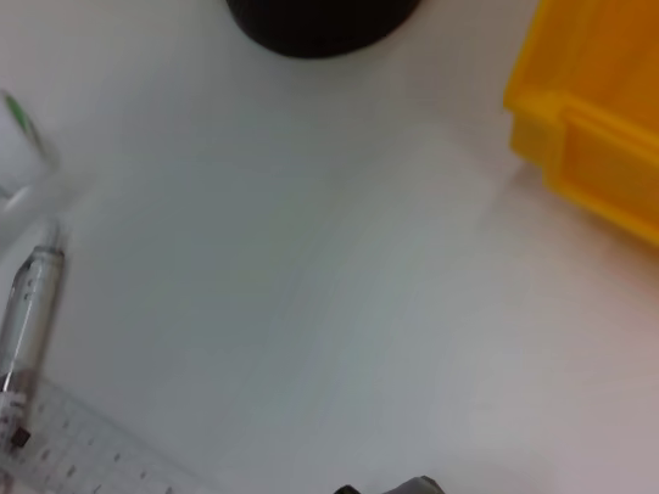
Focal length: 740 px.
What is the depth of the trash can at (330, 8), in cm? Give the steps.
Actual span ≈ 6.7 cm
Opposite edges: (229, 8), (414, 8)
Span in pixels = 414 - 229 = 185 px
Distance = focal length * actual span / span in pixels = 740 * 6.7 / 185 = 26.8 cm
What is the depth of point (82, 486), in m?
0.225
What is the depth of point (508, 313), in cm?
22.3
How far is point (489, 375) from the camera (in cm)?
21.7
